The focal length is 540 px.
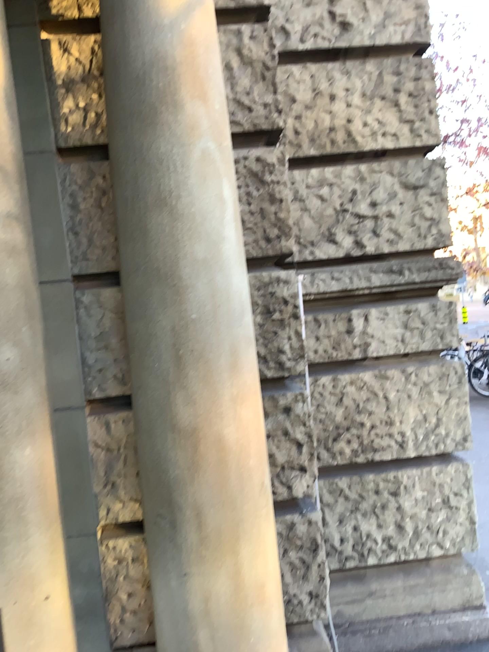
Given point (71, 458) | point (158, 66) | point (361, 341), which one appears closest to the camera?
point (158, 66)

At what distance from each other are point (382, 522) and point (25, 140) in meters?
2.35

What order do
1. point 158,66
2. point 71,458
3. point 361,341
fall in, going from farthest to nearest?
point 361,341, point 71,458, point 158,66

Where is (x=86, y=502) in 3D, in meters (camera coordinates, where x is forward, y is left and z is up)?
(2.17, 0.63, -0.73)

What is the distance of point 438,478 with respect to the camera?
8.85ft

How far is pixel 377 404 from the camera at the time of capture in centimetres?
269

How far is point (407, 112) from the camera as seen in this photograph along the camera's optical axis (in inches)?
105

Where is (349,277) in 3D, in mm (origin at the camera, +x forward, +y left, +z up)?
(2652, -514, 201)

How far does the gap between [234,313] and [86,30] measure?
4.69 feet

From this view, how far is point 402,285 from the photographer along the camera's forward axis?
2.68 metres

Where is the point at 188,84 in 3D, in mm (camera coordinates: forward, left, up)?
(1607, 162, 693)

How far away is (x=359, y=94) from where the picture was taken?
2674 millimetres

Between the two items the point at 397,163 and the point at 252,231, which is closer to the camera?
the point at 252,231

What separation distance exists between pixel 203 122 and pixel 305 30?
1.39 meters

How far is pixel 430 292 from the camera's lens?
2.73 meters

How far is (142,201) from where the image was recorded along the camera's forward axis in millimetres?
1593

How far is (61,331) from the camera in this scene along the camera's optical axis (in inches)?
85.3

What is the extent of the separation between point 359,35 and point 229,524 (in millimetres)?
2352

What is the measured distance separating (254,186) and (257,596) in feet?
4.96

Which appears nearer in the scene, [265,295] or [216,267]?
[216,267]

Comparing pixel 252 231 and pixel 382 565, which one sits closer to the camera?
pixel 252 231

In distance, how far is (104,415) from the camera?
85.4 inches

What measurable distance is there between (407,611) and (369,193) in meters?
2.07
